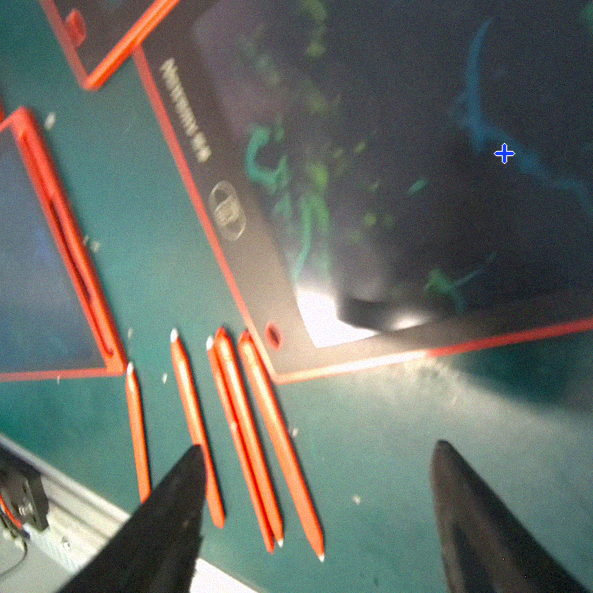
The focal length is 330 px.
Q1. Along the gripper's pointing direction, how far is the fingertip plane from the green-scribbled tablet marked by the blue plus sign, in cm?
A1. 3.6

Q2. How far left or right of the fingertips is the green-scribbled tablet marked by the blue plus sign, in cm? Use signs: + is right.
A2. +5.3

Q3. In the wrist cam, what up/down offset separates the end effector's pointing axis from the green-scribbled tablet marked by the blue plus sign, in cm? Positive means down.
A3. -7.5

